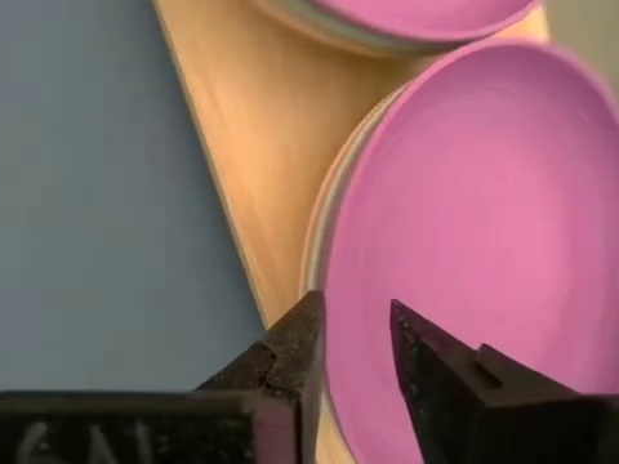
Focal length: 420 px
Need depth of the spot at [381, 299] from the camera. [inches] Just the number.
7.2
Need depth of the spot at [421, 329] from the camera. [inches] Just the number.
3.2
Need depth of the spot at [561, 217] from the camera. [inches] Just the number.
8.6
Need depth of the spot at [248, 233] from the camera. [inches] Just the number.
6.8
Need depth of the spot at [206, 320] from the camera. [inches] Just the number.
8.5
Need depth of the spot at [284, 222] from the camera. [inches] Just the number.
7.0
